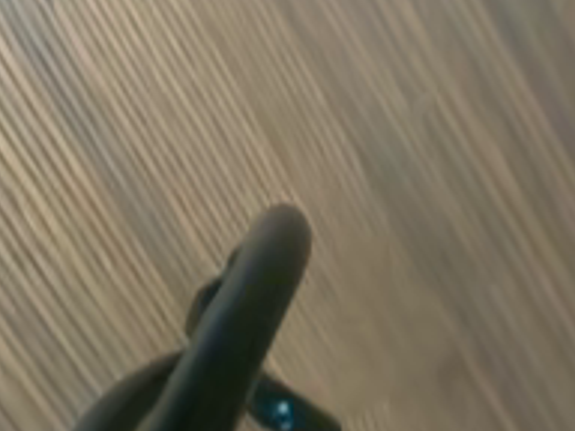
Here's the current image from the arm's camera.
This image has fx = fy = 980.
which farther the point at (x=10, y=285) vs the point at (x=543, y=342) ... point at (x=543, y=342)
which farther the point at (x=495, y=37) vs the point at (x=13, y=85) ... point at (x=495, y=37)
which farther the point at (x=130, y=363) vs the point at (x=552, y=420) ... point at (x=552, y=420)
